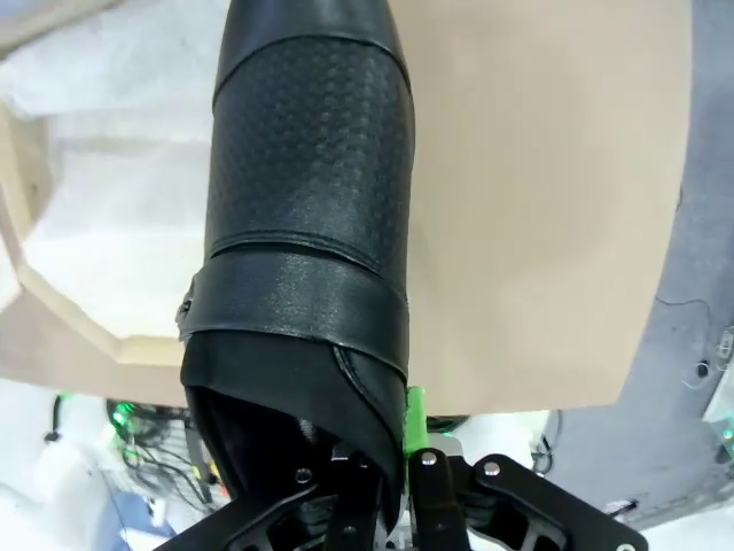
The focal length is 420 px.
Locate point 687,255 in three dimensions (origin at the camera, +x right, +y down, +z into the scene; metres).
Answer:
(1.205, -0.120, 1.177)

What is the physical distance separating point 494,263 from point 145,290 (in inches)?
13.38

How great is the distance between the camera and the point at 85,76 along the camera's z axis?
0.893 ft

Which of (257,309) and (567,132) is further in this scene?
(567,132)

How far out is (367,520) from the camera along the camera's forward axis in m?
0.080

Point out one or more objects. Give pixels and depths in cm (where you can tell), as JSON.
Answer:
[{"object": "box", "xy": [23, 246]}, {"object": "shoe", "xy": [311, 207], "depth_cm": 10.4}]

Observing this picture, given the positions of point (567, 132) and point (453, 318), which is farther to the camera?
point (453, 318)

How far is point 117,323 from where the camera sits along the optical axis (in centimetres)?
44.3

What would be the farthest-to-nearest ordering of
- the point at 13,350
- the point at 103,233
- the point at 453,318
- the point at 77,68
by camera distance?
the point at 13,350
the point at 453,318
the point at 103,233
the point at 77,68

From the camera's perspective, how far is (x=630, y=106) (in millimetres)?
293

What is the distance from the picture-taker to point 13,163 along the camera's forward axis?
30.3 centimetres

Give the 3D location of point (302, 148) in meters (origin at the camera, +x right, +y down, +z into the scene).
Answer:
(-0.014, -0.037, 0.107)

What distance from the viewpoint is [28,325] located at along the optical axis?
48.4 cm

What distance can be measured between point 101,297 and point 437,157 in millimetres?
368

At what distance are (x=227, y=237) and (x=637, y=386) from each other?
183.8 cm

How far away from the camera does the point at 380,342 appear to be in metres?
0.103

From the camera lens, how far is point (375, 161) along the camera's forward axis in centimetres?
11.3

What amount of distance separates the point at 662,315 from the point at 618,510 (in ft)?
4.303
